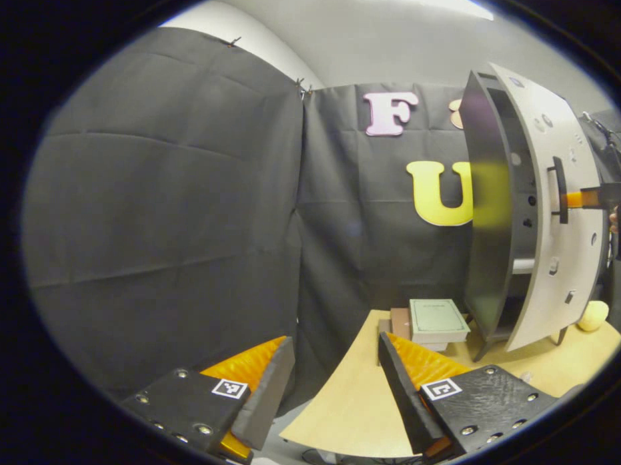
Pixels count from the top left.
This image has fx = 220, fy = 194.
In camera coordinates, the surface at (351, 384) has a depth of 41.2 cm.
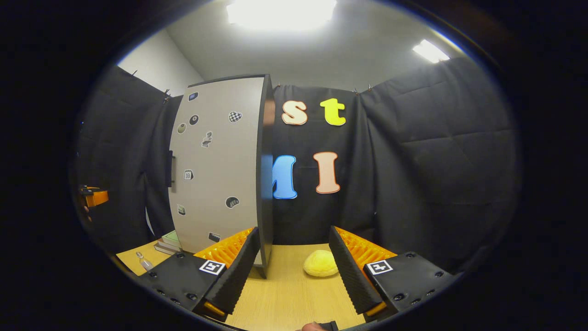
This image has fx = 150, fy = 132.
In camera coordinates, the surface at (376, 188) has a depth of 88.2 cm.
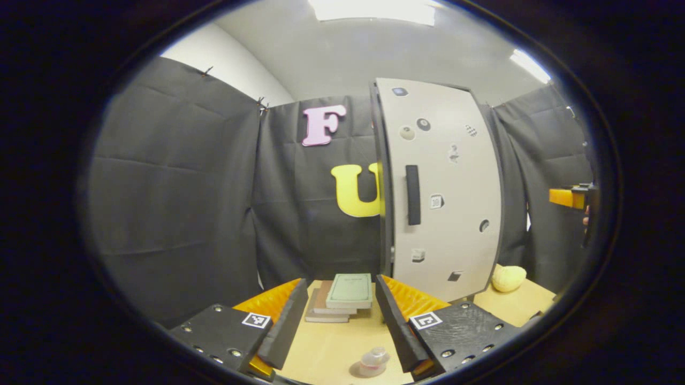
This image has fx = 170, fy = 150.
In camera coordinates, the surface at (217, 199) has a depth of 70.8 cm.
